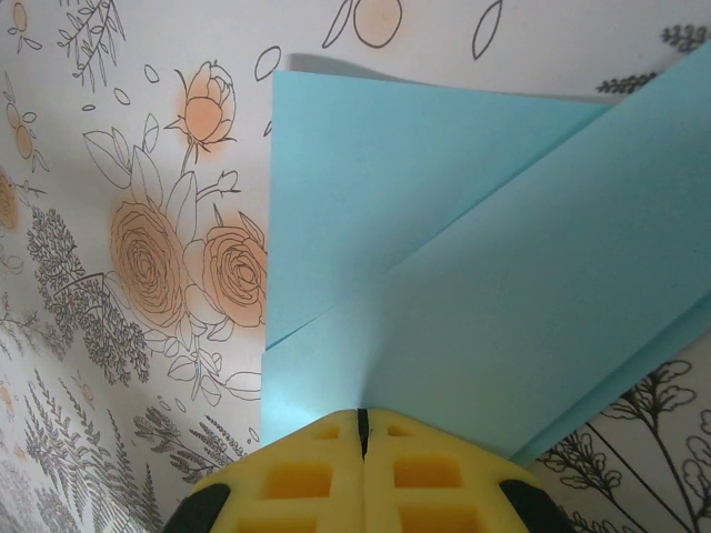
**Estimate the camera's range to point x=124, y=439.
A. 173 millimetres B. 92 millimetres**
A. 173 millimetres

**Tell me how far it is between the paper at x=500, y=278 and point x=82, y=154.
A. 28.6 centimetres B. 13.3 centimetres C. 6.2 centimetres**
B. 13.3 centimetres

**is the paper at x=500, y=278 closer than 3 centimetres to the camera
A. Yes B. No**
B. No

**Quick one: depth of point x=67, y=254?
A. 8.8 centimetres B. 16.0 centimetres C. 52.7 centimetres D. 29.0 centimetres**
B. 16.0 centimetres

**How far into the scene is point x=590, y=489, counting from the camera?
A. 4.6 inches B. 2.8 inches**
B. 2.8 inches

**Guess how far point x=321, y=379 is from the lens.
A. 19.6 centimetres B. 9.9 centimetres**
B. 9.9 centimetres

